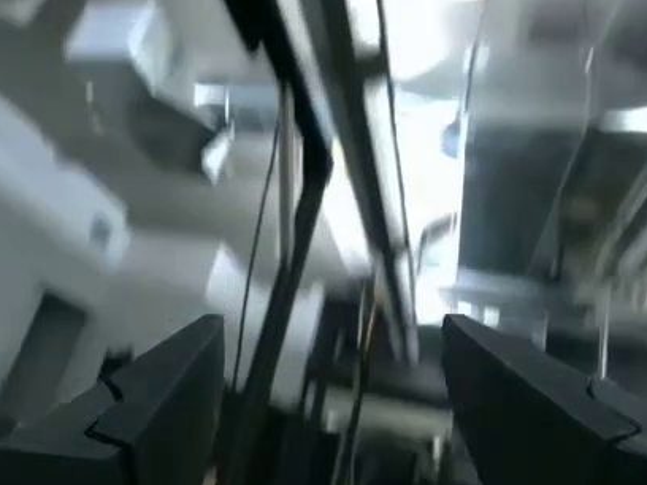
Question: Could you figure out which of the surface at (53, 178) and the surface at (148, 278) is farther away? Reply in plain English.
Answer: Between the surface at (53, 178) and the surface at (148, 278), the more distant from the lens is the surface at (148, 278).

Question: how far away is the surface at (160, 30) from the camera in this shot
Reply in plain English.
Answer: The surface at (160, 30) appears at a camera distance of 2.66 m.

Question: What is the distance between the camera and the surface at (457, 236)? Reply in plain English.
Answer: The z-distance from the camera to the surface at (457, 236) is 3.08 m.

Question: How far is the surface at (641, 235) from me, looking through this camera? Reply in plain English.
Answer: The estimated depth of the surface at (641, 235) from the camera is 2.98 m.

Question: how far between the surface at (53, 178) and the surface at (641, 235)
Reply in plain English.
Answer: From the surface at (53, 178) to the surface at (641, 235) it is 4.00 m.

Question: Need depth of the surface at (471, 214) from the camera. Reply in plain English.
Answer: In this image, the depth of the surface at (471, 214) is roughly 2.89 m.

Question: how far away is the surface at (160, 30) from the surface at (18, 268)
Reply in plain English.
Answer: The estimated distance from the surface at (160, 30) to the surface at (18, 268) is 2.12 m.

